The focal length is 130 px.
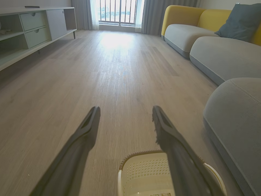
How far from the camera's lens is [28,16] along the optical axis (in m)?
1.129

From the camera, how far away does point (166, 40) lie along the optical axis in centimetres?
249.2

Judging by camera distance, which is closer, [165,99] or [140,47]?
[165,99]

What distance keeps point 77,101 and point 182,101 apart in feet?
2.511

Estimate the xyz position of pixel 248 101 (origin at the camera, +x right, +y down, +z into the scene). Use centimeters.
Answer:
(43.0, 1.2, 47.2)

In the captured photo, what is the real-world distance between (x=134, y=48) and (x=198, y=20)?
4.587 ft

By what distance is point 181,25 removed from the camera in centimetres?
219.1

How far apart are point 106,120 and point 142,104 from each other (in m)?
0.286

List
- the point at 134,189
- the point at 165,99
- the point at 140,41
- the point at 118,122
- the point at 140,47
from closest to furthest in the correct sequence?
1. the point at 134,189
2. the point at 118,122
3. the point at 165,99
4. the point at 140,47
5. the point at 140,41

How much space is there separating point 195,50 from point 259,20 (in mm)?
691

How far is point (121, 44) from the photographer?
223.7 cm

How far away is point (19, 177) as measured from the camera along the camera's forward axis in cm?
50.2

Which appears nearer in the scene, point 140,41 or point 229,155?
point 229,155

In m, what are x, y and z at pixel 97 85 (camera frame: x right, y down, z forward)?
(-0.280, -0.108, 1.108)

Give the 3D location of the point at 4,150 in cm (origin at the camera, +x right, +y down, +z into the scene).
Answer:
(-57.3, 24.2, 58.4)

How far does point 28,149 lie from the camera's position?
602 millimetres

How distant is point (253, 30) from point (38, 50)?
8.290ft

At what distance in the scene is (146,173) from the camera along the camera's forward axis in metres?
0.518

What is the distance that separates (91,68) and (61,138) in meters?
0.886

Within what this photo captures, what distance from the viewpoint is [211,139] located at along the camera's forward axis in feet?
2.166

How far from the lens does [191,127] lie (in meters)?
0.792

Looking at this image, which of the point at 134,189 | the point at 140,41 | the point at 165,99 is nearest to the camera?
the point at 134,189

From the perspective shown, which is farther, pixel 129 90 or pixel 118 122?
pixel 129 90
